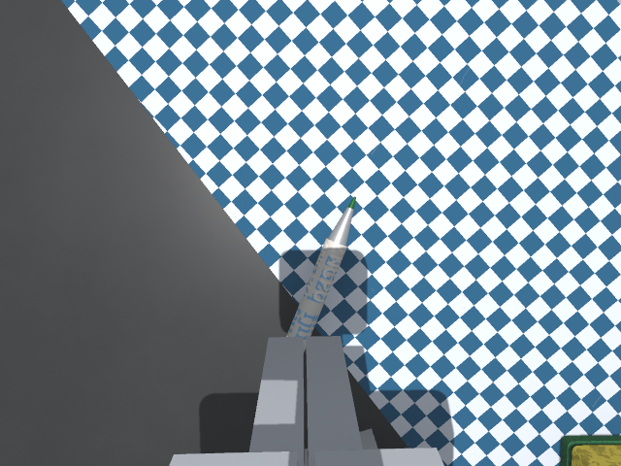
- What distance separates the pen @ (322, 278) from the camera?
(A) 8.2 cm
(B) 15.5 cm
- B
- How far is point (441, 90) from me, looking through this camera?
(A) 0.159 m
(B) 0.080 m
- A
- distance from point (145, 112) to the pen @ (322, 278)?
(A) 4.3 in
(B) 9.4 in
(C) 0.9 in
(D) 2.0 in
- A
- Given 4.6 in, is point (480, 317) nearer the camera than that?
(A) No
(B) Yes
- A
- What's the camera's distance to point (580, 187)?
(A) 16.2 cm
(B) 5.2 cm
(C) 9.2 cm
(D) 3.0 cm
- A
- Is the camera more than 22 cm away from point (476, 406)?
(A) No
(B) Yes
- A
